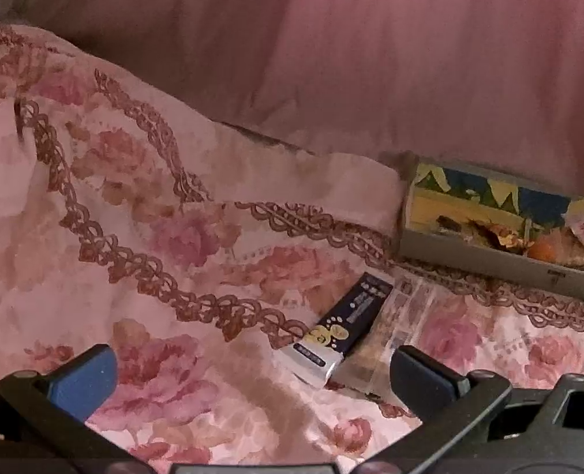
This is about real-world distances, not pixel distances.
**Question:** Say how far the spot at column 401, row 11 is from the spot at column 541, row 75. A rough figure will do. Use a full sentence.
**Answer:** The Euclidean distance from the spot at column 401, row 11 to the spot at column 541, row 75 measures 256 millimetres.

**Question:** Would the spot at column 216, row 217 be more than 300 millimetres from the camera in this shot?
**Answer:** yes

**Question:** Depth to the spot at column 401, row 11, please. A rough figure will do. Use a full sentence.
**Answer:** The photo places the spot at column 401, row 11 at a depth of 639 millimetres.

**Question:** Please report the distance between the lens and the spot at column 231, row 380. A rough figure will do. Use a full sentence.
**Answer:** The camera is separated from the spot at column 231, row 380 by 303 millimetres.

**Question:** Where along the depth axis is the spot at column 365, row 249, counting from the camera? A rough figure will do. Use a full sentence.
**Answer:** From the lens, the spot at column 365, row 249 is about 456 millimetres away.

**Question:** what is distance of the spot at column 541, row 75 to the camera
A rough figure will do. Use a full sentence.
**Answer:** The z-distance from the camera to the spot at column 541, row 75 is 578 millimetres.

